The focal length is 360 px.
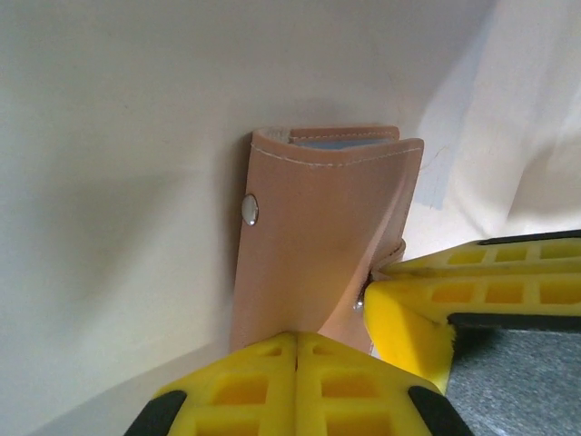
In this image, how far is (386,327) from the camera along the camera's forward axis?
0.327 feet

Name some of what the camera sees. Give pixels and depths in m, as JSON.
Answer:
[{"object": "card holder", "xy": [309, 236], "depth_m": 0.080}]

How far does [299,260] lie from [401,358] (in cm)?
4.1

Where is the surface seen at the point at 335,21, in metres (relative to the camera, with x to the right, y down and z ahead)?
(0.011, -0.049, 0.089)

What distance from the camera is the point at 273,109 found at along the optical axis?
8.2 cm

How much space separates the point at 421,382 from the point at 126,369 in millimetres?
58

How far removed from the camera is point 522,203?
608 mm

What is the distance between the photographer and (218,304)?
0.290 feet

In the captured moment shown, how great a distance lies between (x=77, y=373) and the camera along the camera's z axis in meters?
0.064

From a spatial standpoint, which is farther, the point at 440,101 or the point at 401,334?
the point at 440,101

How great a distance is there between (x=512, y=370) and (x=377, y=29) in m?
0.095

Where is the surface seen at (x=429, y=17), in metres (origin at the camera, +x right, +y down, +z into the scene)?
(0.051, -0.074, 0.130)

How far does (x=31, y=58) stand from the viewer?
4.5 cm

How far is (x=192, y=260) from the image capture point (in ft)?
0.253

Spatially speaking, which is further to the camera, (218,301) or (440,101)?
(440,101)

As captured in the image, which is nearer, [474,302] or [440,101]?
[474,302]

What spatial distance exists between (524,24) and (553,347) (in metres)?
0.271

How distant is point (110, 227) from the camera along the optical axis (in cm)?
6.0
